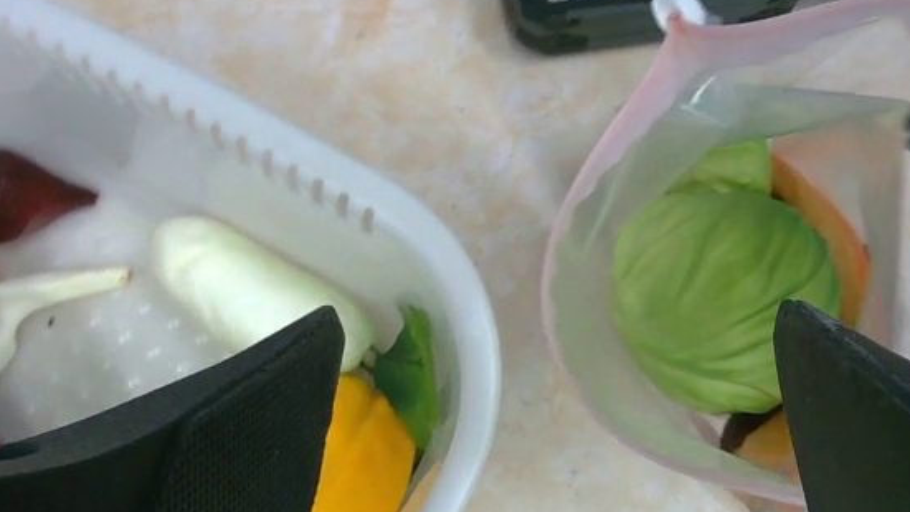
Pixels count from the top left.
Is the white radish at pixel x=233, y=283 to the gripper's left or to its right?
Easy: left.

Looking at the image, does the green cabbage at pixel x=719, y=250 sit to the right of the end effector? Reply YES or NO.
YES.

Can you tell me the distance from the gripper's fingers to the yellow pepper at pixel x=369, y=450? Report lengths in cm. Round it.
I'd put it at 22 cm.

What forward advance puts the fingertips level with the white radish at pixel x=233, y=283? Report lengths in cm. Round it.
12 cm.

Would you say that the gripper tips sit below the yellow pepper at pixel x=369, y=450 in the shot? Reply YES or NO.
NO.

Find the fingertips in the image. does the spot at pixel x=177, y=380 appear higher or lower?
The spot at pixel x=177, y=380 is lower in the image.

